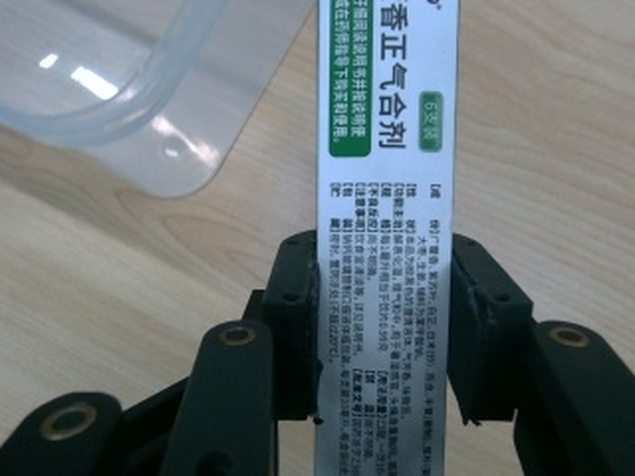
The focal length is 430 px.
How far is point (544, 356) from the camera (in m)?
0.066
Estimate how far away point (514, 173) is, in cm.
23.9
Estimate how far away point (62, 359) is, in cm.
21.4
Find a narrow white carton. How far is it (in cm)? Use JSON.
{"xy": [387, 38], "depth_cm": 8.9}
